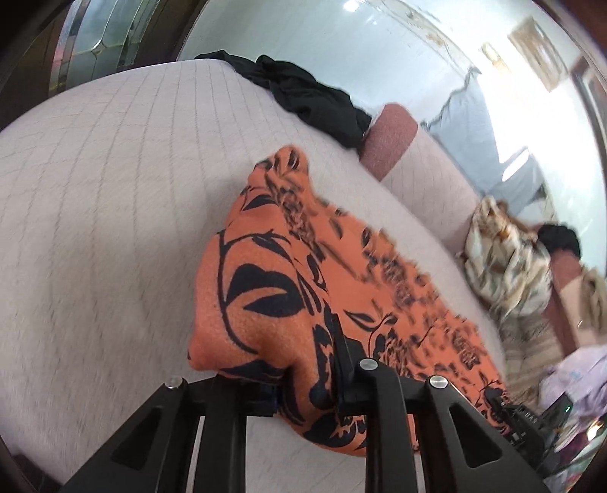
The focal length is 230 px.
The distance separating the spot at pixel (357, 368) and the black cloth at pixel (311, 95) is roughly 21.3 in.
From the camera's viewpoint, the closer of the sofa at pixel (114, 189) and the spot at pixel (229, 165) is the sofa at pixel (114, 189).
The depth of the spot at pixel (367, 97) minus the depth of the black cloth at pixel (311, 95) comes out to 9.4 in.
From the lens, the spot at pixel (357, 368) is about 3.0 in away.
Straight-line distance, the spot at pixel (216, 210) to the sofa at pixel (114, 189): 3.9 in.
The distance from the camera to the spot at pixel (299, 398) is 2.7 in.
